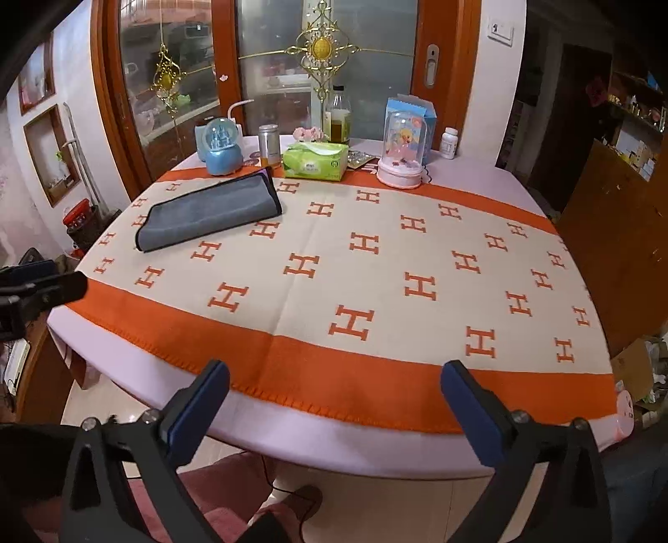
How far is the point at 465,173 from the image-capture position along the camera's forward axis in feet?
2.057

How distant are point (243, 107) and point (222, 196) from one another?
1.839 feet

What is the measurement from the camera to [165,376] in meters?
0.254

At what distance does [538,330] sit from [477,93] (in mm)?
749

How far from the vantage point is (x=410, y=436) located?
0.225m

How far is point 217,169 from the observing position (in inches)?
21.88

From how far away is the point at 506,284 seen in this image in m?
0.357

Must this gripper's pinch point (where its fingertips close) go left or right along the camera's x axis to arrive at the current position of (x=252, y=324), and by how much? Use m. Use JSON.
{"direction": "left", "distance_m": 0.106}

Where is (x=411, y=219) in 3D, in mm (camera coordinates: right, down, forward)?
(143, -128, 456)

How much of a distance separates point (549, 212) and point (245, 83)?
3.117 meters

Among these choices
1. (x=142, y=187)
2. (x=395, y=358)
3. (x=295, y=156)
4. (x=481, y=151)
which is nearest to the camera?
(x=395, y=358)

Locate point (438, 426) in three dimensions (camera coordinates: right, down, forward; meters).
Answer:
(0.111, 0.149, 0.228)

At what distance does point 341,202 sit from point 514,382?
43.0cm

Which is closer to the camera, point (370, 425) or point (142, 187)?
point (370, 425)

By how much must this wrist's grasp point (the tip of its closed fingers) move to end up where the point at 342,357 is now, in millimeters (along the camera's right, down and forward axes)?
(7, 43, 154)

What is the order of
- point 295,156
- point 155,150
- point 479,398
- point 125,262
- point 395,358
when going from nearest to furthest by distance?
point 479,398 → point 395,358 → point 125,262 → point 295,156 → point 155,150

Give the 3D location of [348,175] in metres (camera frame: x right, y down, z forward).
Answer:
(0.031, -0.264, 0.563)

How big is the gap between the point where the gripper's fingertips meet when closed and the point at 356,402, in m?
0.149

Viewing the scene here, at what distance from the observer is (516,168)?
2.528 meters

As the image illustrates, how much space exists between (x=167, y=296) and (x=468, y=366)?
432mm

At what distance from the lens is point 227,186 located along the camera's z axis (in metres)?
0.517

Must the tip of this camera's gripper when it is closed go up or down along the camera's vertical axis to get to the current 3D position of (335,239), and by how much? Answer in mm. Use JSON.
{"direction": "up", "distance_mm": 114}

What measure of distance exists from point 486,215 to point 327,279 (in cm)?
40.2

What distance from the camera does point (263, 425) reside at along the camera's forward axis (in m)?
0.232

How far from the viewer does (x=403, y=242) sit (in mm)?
412

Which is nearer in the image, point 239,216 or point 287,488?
point 239,216

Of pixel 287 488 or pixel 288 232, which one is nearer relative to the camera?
pixel 288 232
